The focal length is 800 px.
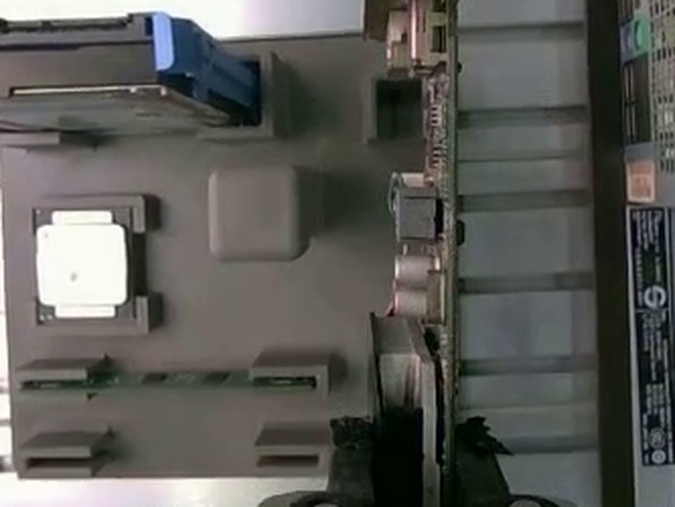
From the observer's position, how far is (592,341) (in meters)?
0.383

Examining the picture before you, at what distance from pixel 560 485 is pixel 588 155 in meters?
0.161

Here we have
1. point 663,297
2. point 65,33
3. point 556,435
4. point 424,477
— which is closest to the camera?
point 424,477

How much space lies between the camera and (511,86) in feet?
1.233

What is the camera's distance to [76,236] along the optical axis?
0.378 m

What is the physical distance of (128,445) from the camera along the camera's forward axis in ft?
1.307

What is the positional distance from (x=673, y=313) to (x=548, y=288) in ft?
0.190

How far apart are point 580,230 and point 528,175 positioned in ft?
0.120

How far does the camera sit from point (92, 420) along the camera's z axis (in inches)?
15.68

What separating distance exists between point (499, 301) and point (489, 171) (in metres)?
0.063

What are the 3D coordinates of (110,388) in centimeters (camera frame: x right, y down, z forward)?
(-10.3, 6.1, 37.2)

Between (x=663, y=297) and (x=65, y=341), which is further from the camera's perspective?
(x=65, y=341)

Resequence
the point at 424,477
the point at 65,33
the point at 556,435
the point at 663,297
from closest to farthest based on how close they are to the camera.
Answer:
the point at 424,477
the point at 65,33
the point at 663,297
the point at 556,435

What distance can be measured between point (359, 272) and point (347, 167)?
0.051 metres

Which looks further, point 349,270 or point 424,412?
point 349,270

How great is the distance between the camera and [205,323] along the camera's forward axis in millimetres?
392

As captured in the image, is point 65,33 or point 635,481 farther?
point 635,481

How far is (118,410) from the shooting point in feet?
1.301

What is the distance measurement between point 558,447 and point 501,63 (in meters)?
0.188

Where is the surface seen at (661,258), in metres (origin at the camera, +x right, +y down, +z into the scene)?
(0.149, 0.002, 0.360)

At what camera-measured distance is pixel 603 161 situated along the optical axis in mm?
359

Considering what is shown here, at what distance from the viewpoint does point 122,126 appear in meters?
0.348

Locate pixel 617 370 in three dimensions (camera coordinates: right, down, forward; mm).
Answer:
(130, 54, 368)
